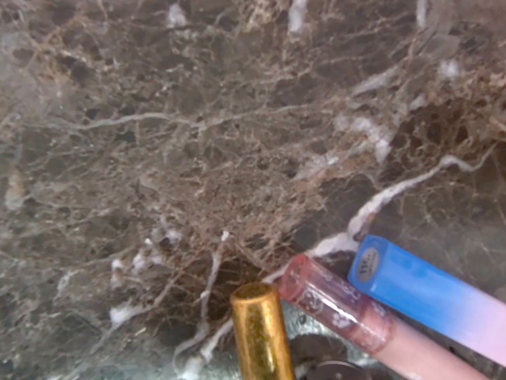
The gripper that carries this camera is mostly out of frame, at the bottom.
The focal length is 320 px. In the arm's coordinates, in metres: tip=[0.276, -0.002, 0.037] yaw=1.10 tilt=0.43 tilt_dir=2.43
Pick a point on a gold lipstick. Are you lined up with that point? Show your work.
Gold lipstick: at (264, 356)
Going straight down, the gripper lands at: (250, 344)
Offset right in the image ≈ 0.005 m
Offset up in the image ≈ -0.004 m
Image right, in the arm's axes = (cos(yaw), sin(yaw)) = (cos(1.10), sin(1.10)) = (0.454, 0.891)
Image up, in the arm's axes = (-sin(yaw), cos(yaw)) = (-0.891, 0.454)
Move = offset right × image right + offset up × image up = 0.005 × (0.454, 0.891) + (-0.004) × (-0.891, 0.454) = (0.006, 0.003) m
New position = tip + move = (0.276, -0.002) + (0.006, 0.003) = (0.282, 0.001) m
Length of the move = √(0.006² + 0.003²) = 0.007 m
Lined up (within 0.02 m)? 0.007 < 0.02, so yes
